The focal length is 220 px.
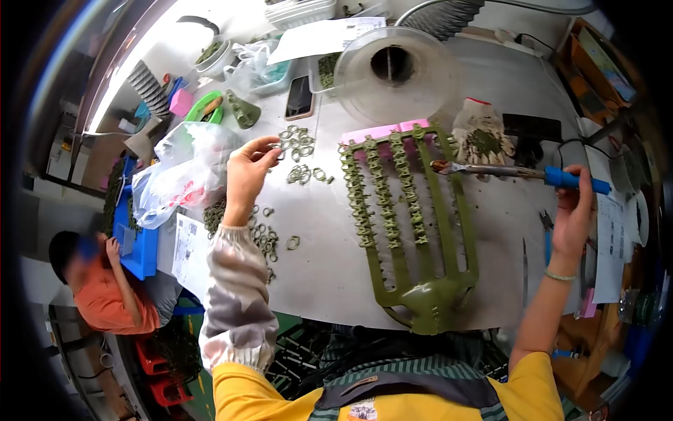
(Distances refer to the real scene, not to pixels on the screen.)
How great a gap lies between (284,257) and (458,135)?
450 mm

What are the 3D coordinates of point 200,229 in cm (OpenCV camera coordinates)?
(-42.3, 2.4, 52.3)

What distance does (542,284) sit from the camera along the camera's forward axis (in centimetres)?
23.0

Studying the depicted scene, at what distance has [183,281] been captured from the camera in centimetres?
50.2

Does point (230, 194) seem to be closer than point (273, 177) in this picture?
Yes

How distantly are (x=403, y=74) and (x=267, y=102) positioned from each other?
38.6 centimetres

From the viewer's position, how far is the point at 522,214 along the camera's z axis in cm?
33.4

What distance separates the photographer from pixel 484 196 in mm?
360

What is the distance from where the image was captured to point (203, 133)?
0.376m

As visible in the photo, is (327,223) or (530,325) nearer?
(530,325)

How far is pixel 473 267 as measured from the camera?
302 millimetres

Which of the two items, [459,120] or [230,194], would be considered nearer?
[230,194]

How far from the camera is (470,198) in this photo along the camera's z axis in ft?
1.195

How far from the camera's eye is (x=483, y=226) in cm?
35.0

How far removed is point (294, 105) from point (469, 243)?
632 millimetres

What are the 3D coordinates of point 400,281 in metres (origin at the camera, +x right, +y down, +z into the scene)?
(0.084, 0.096, 0.323)

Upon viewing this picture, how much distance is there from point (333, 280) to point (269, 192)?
0.246 m

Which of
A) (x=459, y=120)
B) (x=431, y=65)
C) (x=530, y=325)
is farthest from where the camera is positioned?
(x=459, y=120)

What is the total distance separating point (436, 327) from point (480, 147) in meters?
0.352

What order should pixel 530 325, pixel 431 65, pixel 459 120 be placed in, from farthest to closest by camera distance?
pixel 459 120 > pixel 431 65 > pixel 530 325

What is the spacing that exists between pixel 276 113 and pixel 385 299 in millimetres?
522

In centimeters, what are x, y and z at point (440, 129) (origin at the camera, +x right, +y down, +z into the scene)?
(16.1, -15.6, 32.2)

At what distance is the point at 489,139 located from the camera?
1.190 feet
